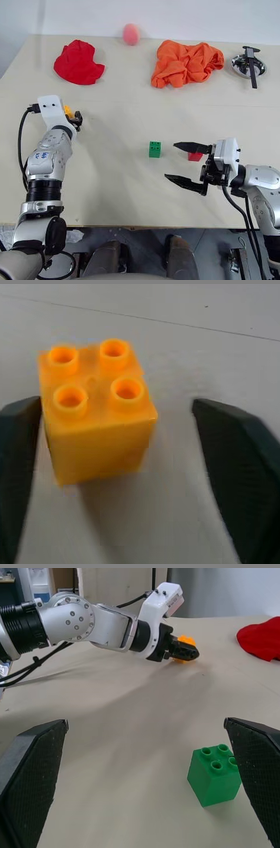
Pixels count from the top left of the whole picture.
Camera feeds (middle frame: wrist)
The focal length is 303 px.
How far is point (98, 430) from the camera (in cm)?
8.3
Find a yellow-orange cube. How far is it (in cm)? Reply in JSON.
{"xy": [95, 410], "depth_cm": 8.6}
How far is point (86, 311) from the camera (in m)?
0.172
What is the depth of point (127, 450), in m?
0.094
